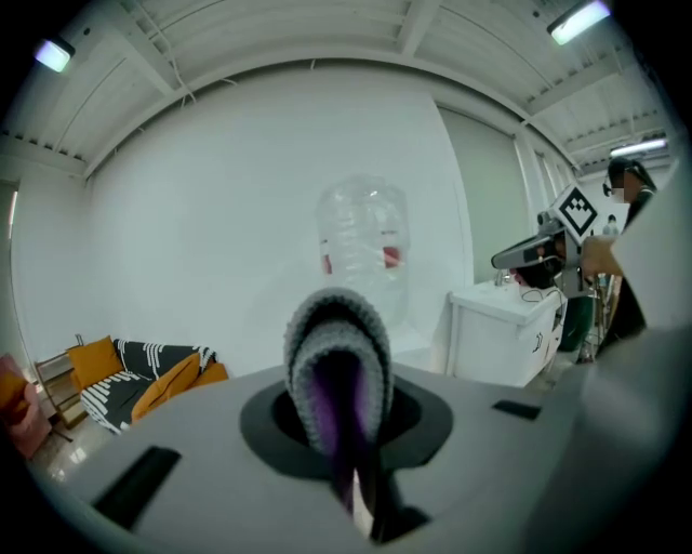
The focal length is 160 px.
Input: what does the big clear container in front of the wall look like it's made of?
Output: Clear plastic
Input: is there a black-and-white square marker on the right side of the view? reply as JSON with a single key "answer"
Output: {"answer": "yes"}
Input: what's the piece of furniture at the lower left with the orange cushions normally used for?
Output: It's normally used for sitting or lounging on.
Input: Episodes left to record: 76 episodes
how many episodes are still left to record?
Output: There are 76 episodes left to record.
Input: Let me know the depth of pixel <343, 190>. Give it in centimetres. Round it.
Output: 42
Input: how about pixel <309, 192>, is it farther than 100 cm from the camera
Output: nope
Input: Looking from the camera, how much further away is pixel <476, 208> than pixel <281, 286>? Give it in centimetres. Round it.
Output: 20
Input: How long would a straight line from pixel <476, 208> to pixel <309, 192> be? Give it in centimetres. Round it.
Output: 129
